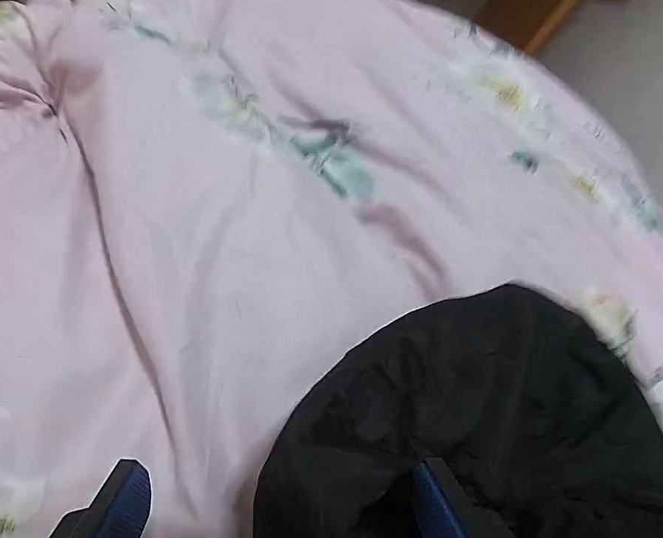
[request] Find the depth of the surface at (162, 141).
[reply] The depth is 25.1 centimeters.
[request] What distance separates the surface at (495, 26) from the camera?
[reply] Roughly 204.4 centimeters from the viewpoint.
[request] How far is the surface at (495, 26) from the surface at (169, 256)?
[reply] I get 242.0 centimeters.
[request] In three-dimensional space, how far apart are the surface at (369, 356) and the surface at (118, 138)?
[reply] 19.0 centimeters or so.
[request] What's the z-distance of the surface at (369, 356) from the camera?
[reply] 19.1 centimeters from the camera.
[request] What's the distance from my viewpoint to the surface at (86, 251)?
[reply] Looks like 23.0 centimeters.
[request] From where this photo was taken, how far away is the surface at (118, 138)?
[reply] The surface at (118, 138) sits about 24.4 centimeters away.
